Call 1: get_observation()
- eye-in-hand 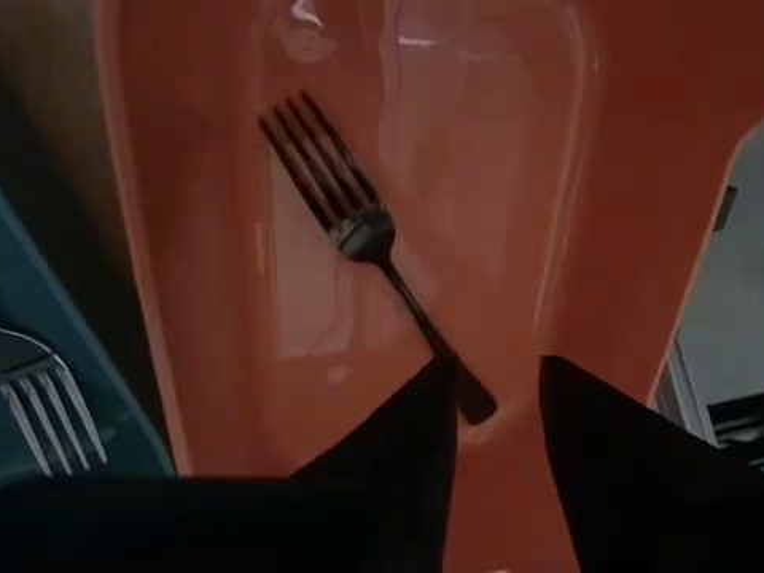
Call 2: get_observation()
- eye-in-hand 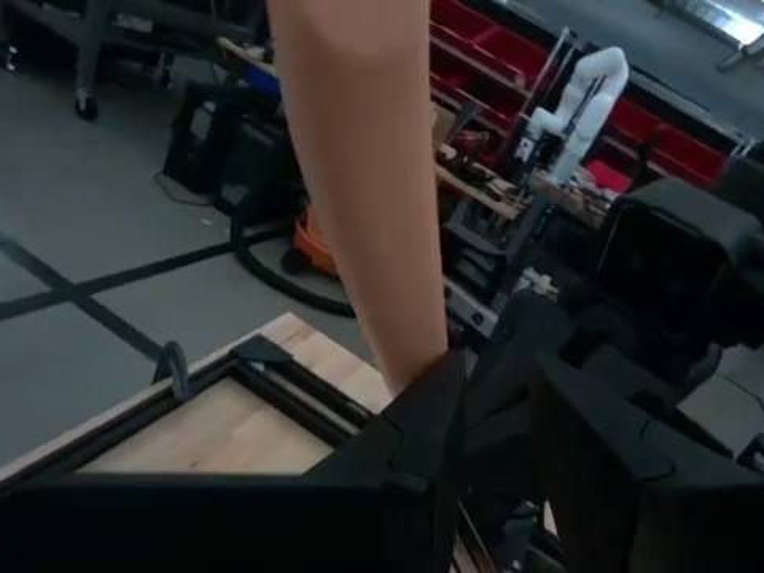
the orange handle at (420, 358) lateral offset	0.7 inches left
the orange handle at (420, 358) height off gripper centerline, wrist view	0.3 inches up
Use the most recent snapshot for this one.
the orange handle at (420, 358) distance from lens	3.9 inches
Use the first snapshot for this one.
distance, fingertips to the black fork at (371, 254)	5.5 inches
